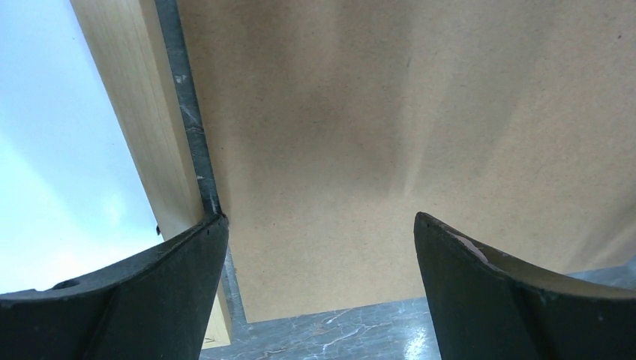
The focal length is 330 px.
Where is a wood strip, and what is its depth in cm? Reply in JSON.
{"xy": [118, 22], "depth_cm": 8.9}
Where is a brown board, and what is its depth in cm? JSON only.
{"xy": [391, 109], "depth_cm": 12.9}
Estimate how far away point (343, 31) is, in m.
0.106
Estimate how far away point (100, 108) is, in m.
0.107
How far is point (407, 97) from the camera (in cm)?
12.7
